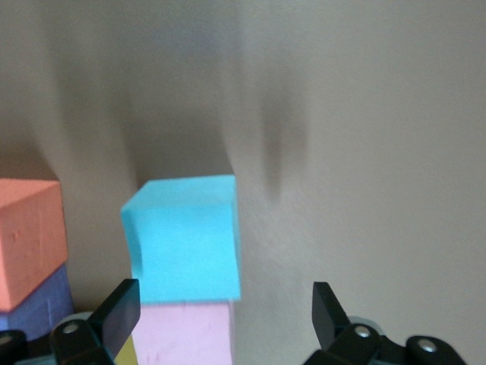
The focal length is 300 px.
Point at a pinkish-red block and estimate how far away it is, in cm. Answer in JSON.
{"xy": [33, 231], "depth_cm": 18.1}
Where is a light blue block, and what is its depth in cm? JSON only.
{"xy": [179, 220], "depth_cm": 15.0}
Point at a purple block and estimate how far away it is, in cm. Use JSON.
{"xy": [49, 303], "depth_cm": 20.5}
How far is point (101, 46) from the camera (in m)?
0.18
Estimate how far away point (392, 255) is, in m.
0.23
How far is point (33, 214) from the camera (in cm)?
18.0
